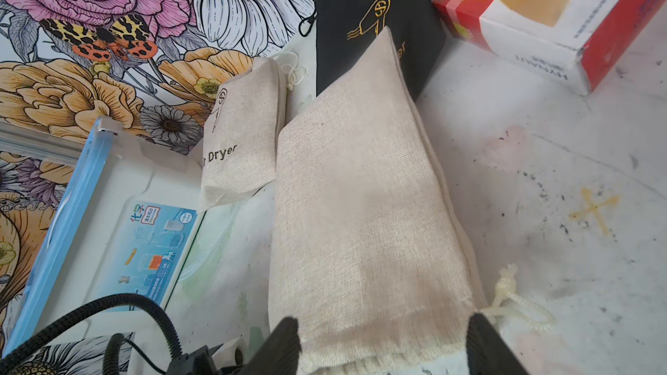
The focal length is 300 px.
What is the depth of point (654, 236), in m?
0.156
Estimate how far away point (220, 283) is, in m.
0.442
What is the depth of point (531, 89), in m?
0.222
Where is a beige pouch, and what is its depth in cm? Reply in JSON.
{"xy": [373, 265], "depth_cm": 19.8}
